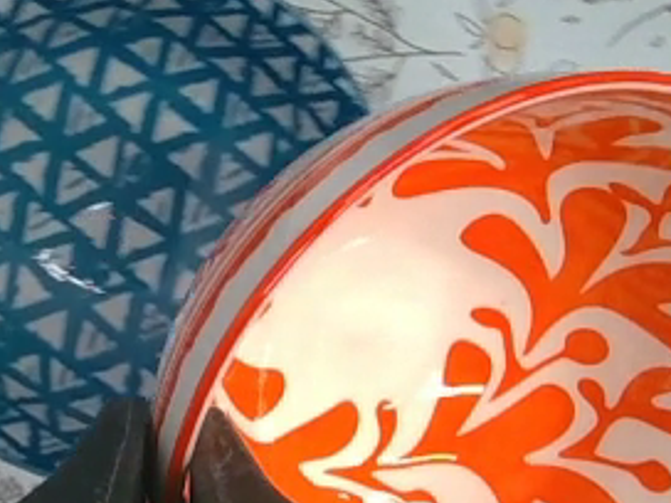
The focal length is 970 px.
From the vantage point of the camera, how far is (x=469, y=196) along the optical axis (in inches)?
6.87

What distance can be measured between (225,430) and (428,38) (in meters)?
0.188

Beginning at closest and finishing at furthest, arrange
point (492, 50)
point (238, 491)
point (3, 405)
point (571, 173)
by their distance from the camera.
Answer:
point (238, 491), point (571, 173), point (3, 405), point (492, 50)

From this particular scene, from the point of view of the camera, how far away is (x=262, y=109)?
0.800 feet

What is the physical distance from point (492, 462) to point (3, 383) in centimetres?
11.2

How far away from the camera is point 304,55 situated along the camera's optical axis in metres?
0.222

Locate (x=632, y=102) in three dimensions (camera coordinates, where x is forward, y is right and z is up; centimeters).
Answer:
(14.8, 4.2, 2.1)

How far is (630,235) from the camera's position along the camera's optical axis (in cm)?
17.6

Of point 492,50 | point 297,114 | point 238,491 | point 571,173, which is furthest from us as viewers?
point 492,50

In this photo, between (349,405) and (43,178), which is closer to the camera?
(349,405)

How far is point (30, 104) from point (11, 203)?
2.5 centimetres

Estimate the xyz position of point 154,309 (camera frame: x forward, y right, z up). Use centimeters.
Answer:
(25.2, -4.8, -1.5)

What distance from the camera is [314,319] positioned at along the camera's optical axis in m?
0.177

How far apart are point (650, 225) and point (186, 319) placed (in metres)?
0.088

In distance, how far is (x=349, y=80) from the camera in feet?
0.725

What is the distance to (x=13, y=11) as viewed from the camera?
0.202m

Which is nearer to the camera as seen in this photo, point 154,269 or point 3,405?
point 3,405

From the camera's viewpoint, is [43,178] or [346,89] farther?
[43,178]

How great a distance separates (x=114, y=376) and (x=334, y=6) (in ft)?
0.396

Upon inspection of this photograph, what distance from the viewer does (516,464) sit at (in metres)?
0.193

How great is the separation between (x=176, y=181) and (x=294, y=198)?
0.140m

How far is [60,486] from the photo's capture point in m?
0.101

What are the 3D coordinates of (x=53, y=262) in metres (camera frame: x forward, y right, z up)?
(0.245, -0.074, -0.003)
